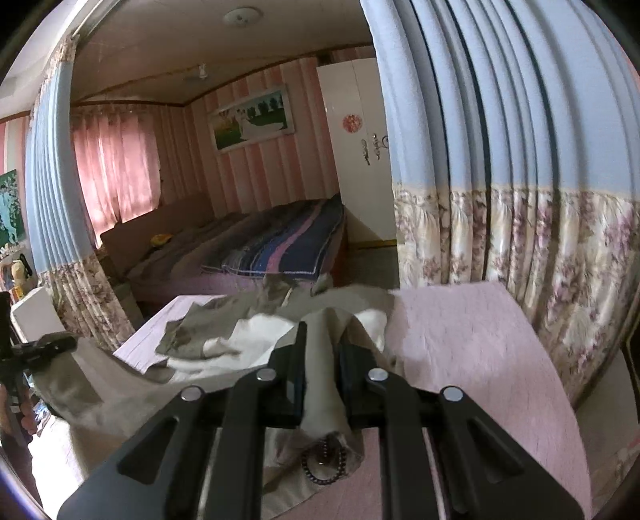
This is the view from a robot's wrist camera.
Q: depth check: the surface at 354,173 vs the jacket at 248,336, which is farther
A: surface at 354,173
Q: How far away does the bed sheet at 480,340 sit from the point where this was shot? Report lengths in meters. No need to be exact. Digits only.
A: 0.4
Q: Where along the depth axis is the surface at 400,254, counting from the camera? Report lengths in meters. No need to be exact. Digits only.
A: 0.7
Q: Find the real distance, not the image one, between the surface at 354,173 and the jacket at 248,336. Report lengths in meters. No need to be exact. Digits only.
A: 2.4
Q: How far away from the viewer does the surface at 365,229 sit? Report lengths in meters. No need to be exact. Digits only.
A: 2.7
Q: In the actual world, the surface at 400,254 is how far from the bed sheet at 480,340? Report lengths in meters. No need to be exact. Digits only.
A: 0.3
Q: Find the depth of the surface at 411,210. Report lengths in meters. No need to be exact. Digits only.
A: 0.6
